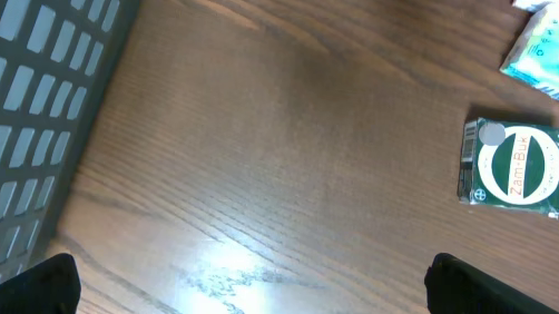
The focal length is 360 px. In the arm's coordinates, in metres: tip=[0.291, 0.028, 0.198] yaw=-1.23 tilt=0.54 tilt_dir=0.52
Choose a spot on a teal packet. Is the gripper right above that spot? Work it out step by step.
Teal packet: pixel (553, 61)
Going straight down, the gripper lands at: (273, 208)
Offset right in the picture: about 0.198 m
Offset up in the picture: about 0.109 m
Picture right, in the arm's axes = (cos(yaw), sin(yaw)) = (cos(-1.23), sin(-1.23)) = (0.334, -0.942)
Picture up, in the arm's axes = (-sin(yaw), cos(yaw)) = (0.942, 0.334)
Move = offset right * picture right + offset up * picture up = 0.198 * (0.334, -0.942) + 0.109 * (0.942, 0.334) = (0.169, -0.150) m
Target = tip + move = (0.291, 0.028) + (0.169, -0.150) = (0.460, -0.122) m
Length of the move = sqrt(0.169^2 + (-0.150)^2) = 0.226 m
Lined up (within 0.02 m)? 0.226 >= 0.02, so no
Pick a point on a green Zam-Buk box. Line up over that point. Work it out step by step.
Green Zam-Buk box: pixel (515, 153)
Going straight down, the gripper lands at: (273, 208)
Offset right in the picture: about 0.174 m
Offset up in the picture: about 0.044 m
Picture right, in the arm's axes = (cos(yaw), sin(yaw)) = (cos(-1.23), sin(-1.23)) = (0.334, -0.942)
Picture up, in the arm's axes = (-sin(yaw), cos(yaw)) = (0.942, 0.334)
Move = offset right * picture right + offset up * picture up = 0.174 * (0.334, -0.942) + 0.044 * (0.942, 0.334) = (0.100, -0.149) m
Target = tip + move = (0.291, 0.028) + (0.100, -0.149) = (0.391, -0.121) m
Length of the move = sqrt(0.100^2 + (-0.149)^2) = 0.179 m
Lined up to begin with (within 0.02 m)? 0.179 >= 0.02, so no
